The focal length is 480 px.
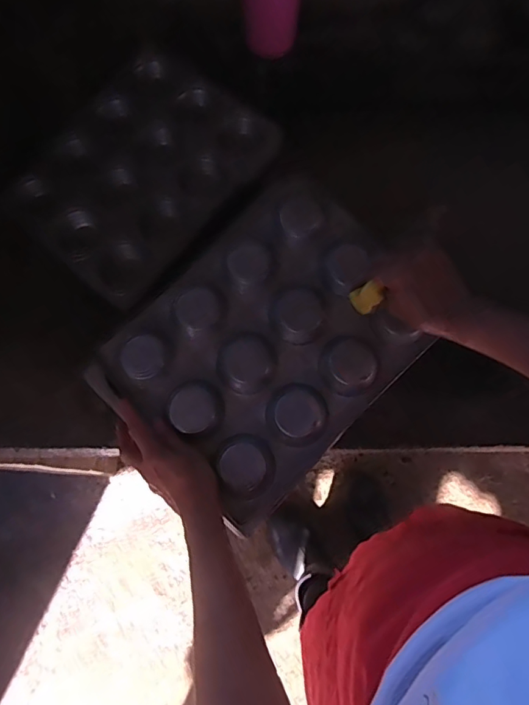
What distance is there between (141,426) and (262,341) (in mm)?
156

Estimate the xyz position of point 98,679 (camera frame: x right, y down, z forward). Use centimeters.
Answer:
(-40.9, 80.5, 118.9)

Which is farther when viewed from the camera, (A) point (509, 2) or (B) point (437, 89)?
(B) point (437, 89)

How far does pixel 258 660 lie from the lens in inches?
14.89

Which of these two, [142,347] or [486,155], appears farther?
[486,155]

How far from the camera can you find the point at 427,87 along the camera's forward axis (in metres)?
0.756

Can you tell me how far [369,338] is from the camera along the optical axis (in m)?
0.518

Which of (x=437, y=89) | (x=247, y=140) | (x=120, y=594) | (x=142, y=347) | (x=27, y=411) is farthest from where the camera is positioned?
(x=120, y=594)

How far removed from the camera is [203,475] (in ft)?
1.560

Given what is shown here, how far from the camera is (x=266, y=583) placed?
1.227 metres

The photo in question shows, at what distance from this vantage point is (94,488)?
1.283 metres

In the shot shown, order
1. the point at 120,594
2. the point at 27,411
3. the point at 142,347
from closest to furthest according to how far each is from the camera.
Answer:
1. the point at 142,347
2. the point at 27,411
3. the point at 120,594

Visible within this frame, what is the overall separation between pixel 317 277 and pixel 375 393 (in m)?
0.141

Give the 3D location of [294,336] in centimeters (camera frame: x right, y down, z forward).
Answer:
(3.2, -1.8, 52.7)

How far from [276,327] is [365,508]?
2.916 ft

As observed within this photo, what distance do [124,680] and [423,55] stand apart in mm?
1469

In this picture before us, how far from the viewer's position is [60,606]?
123.6 centimetres

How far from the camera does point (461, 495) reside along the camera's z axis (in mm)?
1268

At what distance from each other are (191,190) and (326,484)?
895 millimetres

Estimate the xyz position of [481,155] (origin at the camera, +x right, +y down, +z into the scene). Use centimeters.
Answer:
(34.8, -31.7, 77.6)

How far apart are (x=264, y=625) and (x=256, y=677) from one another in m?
0.954

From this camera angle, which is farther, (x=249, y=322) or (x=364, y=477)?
(x=364, y=477)

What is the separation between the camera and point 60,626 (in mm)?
1224
